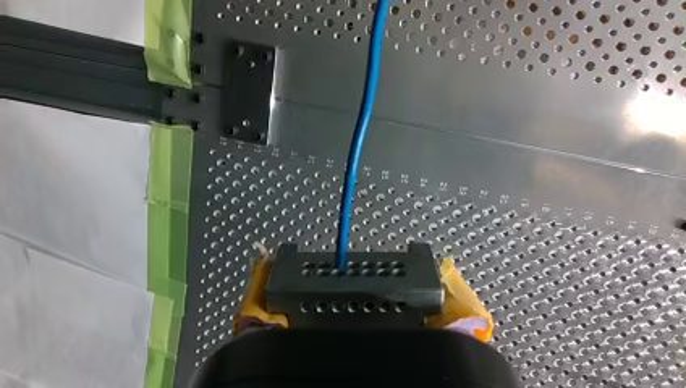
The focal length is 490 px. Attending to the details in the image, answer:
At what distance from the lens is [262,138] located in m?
0.510

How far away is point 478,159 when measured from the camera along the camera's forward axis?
47.8cm

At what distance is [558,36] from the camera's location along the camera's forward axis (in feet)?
1.413

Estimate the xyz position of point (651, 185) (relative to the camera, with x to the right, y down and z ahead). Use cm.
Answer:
(28.3, -2.1, 45.2)

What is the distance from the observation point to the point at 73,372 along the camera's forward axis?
69.4 centimetres

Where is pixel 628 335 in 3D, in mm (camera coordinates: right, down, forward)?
(290, 131, 500)

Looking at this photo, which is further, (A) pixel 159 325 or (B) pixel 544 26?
(A) pixel 159 325

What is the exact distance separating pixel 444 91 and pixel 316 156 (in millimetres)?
144

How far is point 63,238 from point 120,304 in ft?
0.357

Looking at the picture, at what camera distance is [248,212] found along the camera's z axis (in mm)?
547

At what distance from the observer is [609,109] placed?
440mm

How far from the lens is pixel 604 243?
1.573 feet

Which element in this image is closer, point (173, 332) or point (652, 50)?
point (652, 50)

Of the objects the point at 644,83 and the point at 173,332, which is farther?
the point at 173,332

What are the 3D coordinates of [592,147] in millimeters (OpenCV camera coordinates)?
(229, -55, 453)

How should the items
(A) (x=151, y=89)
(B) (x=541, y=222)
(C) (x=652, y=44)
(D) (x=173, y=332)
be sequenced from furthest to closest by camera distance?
(D) (x=173, y=332) → (A) (x=151, y=89) → (B) (x=541, y=222) → (C) (x=652, y=44)

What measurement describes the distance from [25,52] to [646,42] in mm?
637

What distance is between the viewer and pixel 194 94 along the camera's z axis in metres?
0.518

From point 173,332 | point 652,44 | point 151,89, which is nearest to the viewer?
point 652,44

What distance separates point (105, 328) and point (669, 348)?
26.14 inches

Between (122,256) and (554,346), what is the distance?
20.14 inches

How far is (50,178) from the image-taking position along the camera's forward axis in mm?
593

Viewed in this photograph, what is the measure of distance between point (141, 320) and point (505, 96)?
1.678 feet
